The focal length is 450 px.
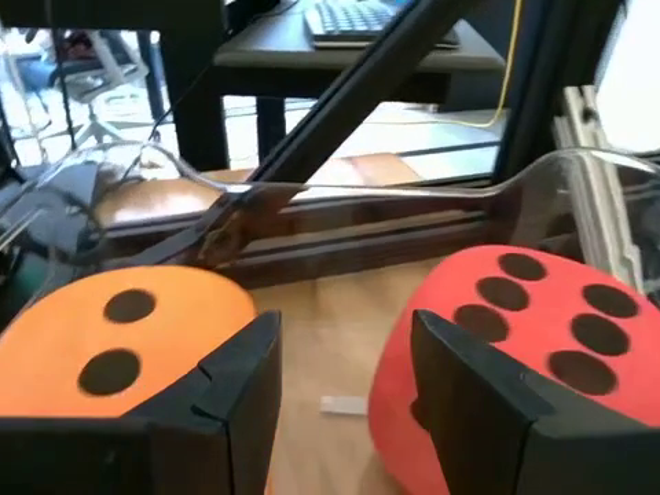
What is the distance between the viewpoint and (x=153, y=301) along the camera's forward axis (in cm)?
14.6

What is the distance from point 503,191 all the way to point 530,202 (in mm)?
18

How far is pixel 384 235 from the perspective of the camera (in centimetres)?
31.2

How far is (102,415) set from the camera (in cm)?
11.2

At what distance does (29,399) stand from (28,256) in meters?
0.159

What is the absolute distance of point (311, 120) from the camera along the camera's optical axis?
9.83 inches

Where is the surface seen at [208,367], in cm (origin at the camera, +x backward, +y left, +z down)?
(-7.3, 2.0, 2.0)

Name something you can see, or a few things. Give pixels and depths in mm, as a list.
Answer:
- red die (545, 343): 139 mm

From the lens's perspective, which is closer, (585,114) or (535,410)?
(535,410)

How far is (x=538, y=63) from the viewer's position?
10.54 inches

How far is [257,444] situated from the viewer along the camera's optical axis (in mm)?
77

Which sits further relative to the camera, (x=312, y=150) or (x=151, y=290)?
(x=312, y=150)

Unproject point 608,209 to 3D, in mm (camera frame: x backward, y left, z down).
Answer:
(-266, -160, -22)

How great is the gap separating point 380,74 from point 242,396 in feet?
0.676

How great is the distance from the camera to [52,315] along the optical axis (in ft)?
0.450

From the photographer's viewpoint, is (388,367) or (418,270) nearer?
(388,367)

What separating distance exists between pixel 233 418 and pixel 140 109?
9.665ft

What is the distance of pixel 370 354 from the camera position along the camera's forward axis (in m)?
0.244
